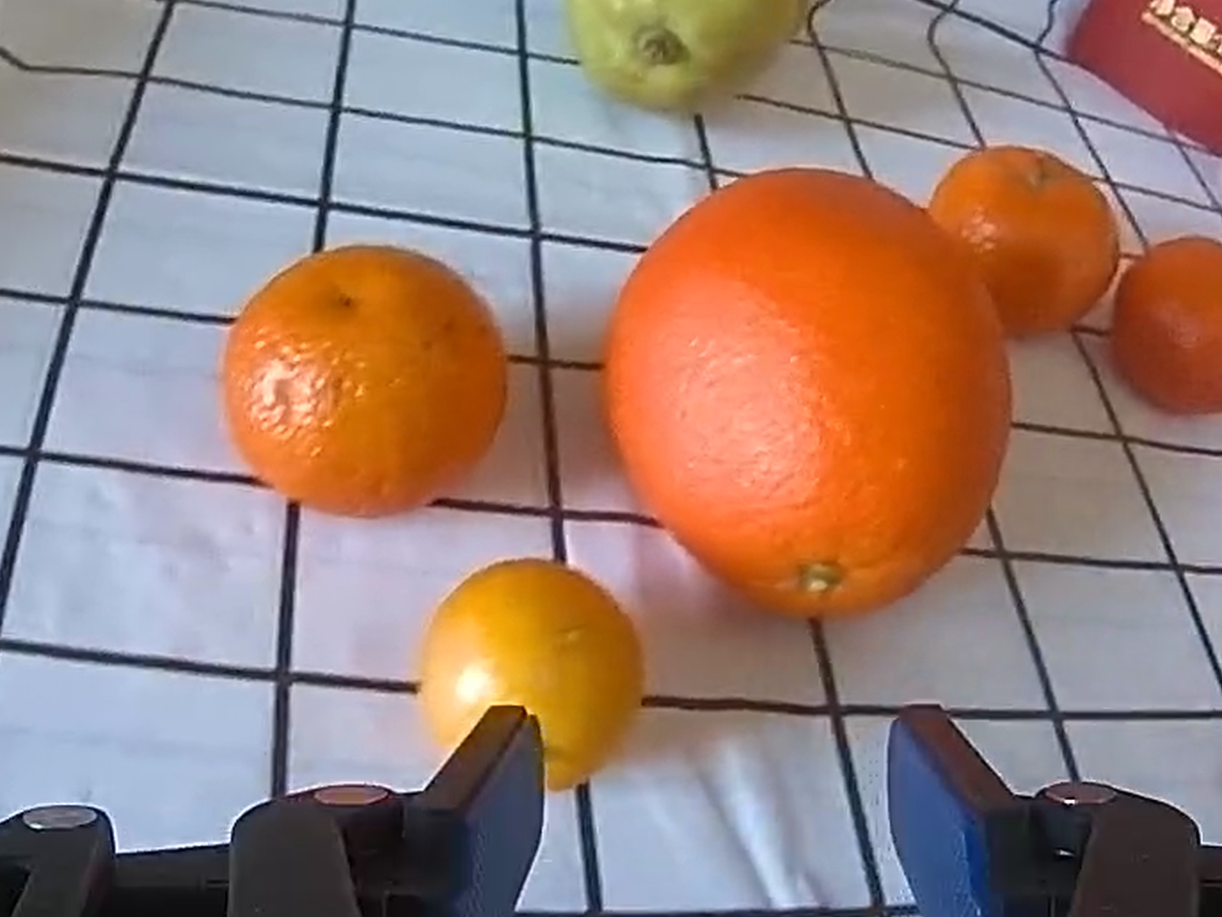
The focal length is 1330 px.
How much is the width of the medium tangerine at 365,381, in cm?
4.7
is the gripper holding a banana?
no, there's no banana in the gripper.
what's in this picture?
a gripper with two jaws is over a white cloth with a dark grid pattern, where several orange and yellow citrus fruits, a yellow-green fruit and part of a red object are sitting.
